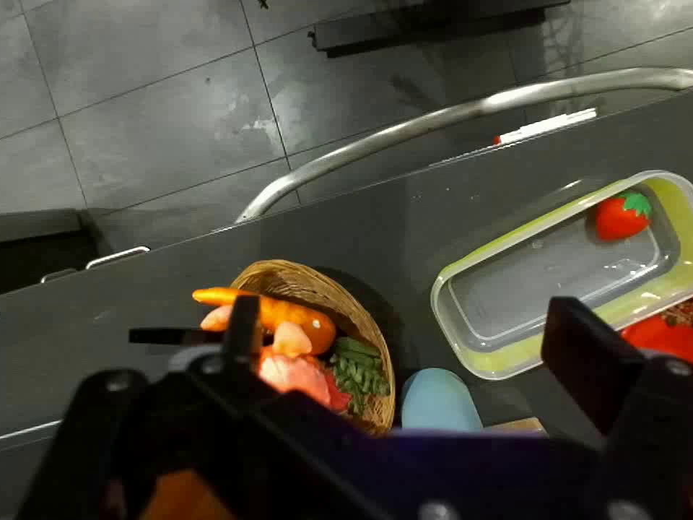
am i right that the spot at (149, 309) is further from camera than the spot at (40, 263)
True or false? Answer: False
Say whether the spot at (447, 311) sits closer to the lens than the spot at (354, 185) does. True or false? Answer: True
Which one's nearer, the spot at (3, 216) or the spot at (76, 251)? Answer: The spot at (3, 216), by the look of it.
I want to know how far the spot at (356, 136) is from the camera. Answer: Its depth is about 1281mm.
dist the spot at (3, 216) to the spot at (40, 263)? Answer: Close to 134mm.
